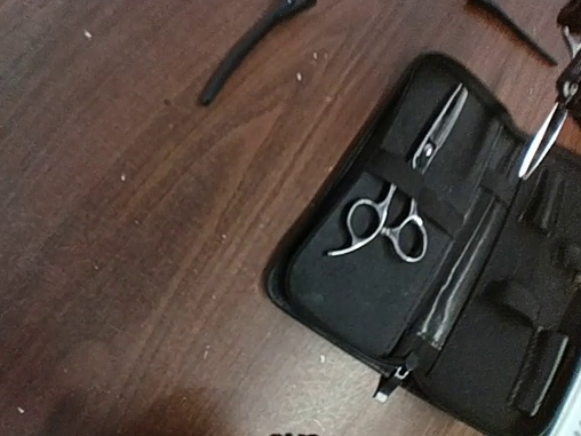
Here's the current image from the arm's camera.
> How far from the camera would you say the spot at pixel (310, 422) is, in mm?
approximately 212 millimetres
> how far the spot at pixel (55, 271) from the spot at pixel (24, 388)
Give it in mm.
approximately 78 millimetres
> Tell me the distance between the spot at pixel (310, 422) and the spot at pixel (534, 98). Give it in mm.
approximately 328 millimetres
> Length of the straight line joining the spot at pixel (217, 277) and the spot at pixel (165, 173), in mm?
approximately 69 millimetres
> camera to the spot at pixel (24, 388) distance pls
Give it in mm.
approximately 181 millimetres
